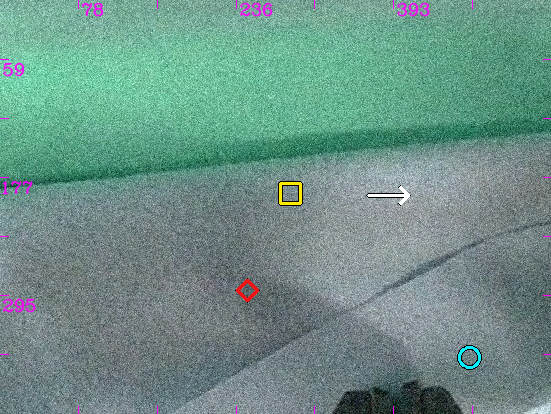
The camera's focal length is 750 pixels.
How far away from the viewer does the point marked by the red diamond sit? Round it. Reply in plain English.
9cm, roughly.
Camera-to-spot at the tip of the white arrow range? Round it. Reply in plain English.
The depth is 10cm.
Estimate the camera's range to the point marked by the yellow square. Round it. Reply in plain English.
Estimated at 9cm.
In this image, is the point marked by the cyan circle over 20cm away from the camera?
nope
